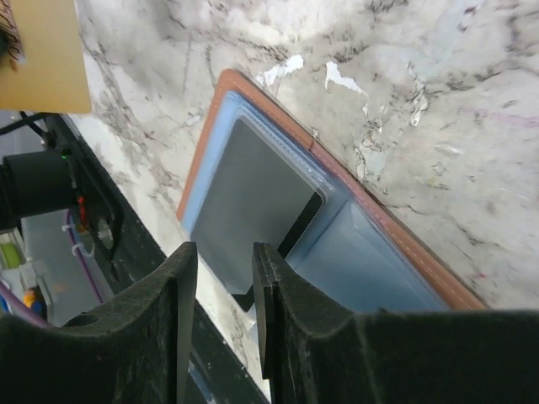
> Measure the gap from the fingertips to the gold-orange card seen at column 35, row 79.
4.0 in
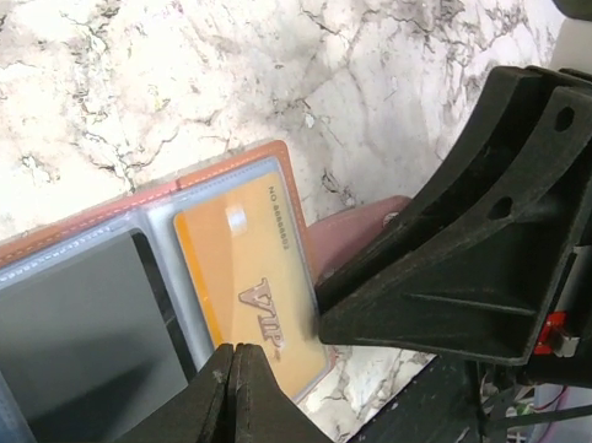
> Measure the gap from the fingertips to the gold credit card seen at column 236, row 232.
2.1 in
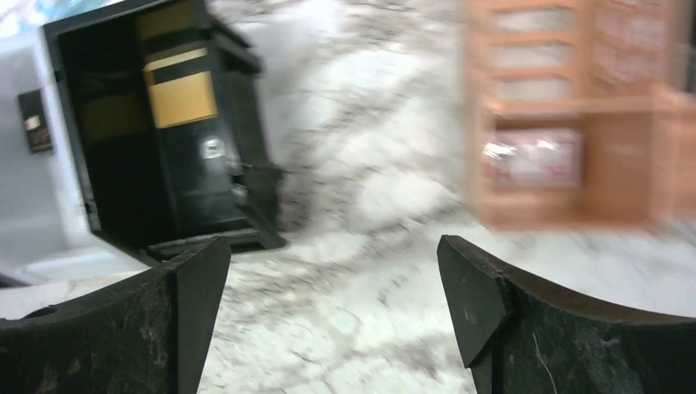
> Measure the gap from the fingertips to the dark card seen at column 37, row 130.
13.9 in
